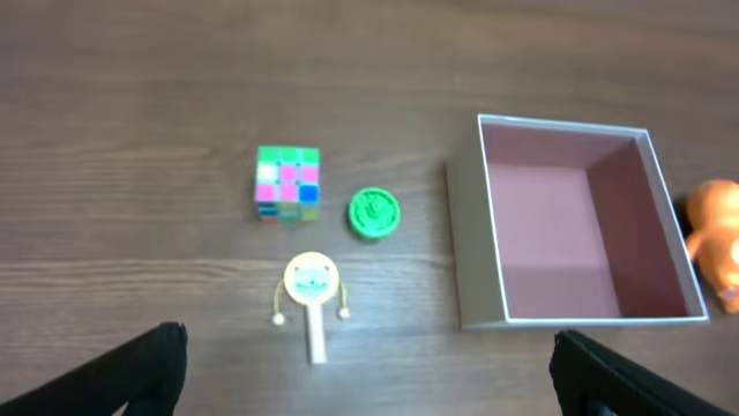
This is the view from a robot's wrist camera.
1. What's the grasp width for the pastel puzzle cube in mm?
Roughly 57 mm
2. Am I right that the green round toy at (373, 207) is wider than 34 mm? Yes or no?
Yes
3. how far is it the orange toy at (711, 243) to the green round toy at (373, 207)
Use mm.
Roughly 386 mm
